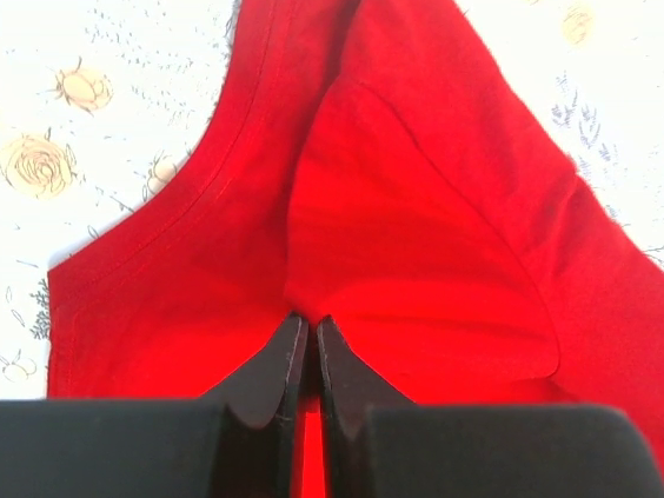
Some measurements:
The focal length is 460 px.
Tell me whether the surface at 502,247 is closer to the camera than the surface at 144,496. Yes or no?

no

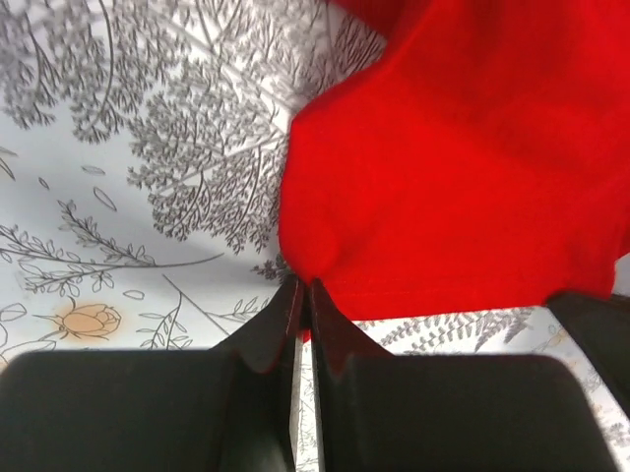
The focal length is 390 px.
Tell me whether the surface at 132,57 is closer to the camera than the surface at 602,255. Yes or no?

yes

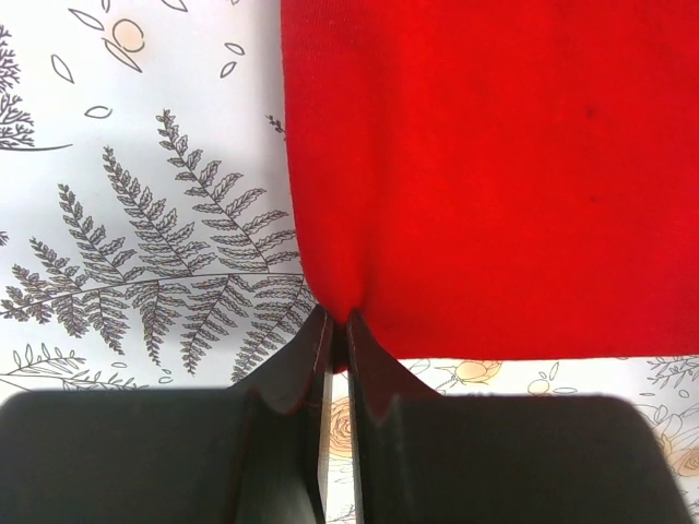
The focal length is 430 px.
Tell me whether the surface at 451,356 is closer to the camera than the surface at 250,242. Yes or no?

no

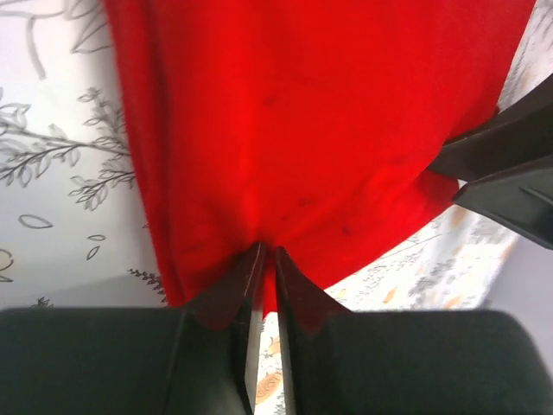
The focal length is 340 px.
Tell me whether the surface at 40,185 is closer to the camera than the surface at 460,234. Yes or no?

yes

